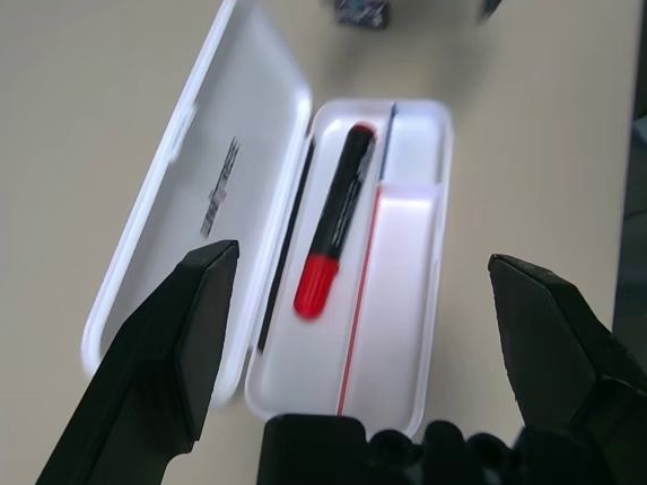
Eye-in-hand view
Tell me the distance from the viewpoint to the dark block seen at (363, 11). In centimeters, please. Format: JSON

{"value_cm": 31.9}

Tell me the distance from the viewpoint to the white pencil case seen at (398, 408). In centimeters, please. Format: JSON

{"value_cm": 20.5}

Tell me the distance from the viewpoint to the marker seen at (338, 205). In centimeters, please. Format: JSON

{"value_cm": 25.1}

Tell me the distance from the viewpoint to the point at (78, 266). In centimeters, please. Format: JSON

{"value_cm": 28.8}

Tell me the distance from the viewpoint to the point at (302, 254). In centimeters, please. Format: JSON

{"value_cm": 25.2}

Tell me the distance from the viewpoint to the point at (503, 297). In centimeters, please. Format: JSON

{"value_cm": 11.4}

